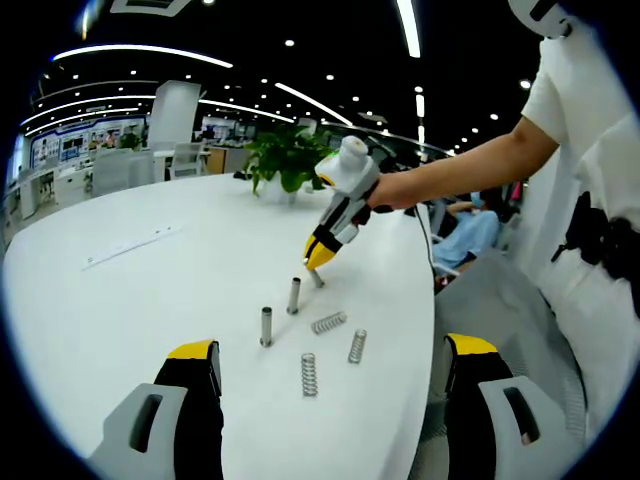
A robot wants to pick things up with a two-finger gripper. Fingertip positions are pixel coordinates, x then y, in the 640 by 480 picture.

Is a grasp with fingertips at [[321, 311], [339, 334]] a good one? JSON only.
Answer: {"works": true}

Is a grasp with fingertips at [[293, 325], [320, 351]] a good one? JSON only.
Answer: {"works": false, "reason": "misses"}

